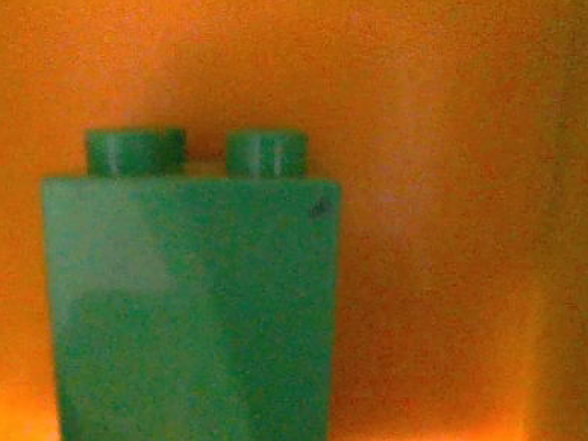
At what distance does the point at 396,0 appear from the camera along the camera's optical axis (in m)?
0.089

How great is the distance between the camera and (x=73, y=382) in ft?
0.209

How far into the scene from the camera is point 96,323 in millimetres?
62

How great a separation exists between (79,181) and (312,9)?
46 mm

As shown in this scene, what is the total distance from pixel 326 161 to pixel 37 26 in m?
0.048

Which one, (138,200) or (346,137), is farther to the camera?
(346,137)

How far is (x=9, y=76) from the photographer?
0.288 feet

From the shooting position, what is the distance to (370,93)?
9.1 centimetres

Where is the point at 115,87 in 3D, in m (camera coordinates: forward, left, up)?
(0.089, 0.027, 0.020)

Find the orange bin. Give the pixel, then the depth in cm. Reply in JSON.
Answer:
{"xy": [438, 93], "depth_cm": 9.2}

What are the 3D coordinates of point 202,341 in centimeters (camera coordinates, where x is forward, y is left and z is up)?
(6.3, 1.0, -1.3)

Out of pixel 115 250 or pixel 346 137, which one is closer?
pixel 115 250

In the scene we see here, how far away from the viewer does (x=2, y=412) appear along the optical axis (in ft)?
0.319

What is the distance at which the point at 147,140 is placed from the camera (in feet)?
0.211

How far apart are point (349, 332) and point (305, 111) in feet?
0.119

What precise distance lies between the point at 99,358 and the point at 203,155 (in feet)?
0.128

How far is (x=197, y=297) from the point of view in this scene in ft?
0.204
